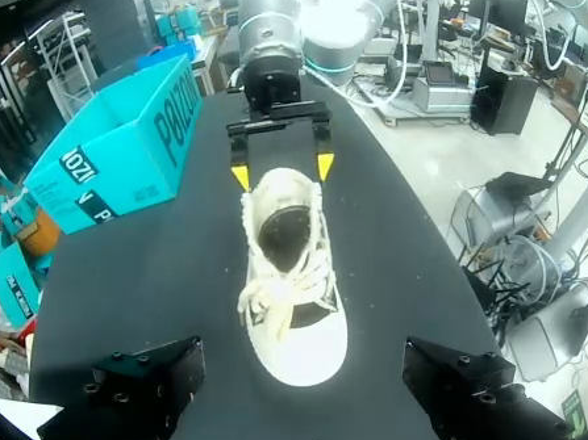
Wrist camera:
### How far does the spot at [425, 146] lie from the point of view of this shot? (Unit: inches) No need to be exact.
65 inches.

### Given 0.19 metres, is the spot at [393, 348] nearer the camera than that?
No.

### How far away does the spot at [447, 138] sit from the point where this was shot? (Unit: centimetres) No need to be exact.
169 centimetres.

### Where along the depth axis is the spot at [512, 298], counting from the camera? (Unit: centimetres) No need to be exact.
78 centimetres.

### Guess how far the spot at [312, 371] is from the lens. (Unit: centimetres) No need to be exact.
22 centimetres.

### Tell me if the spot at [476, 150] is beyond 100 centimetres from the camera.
Yes.

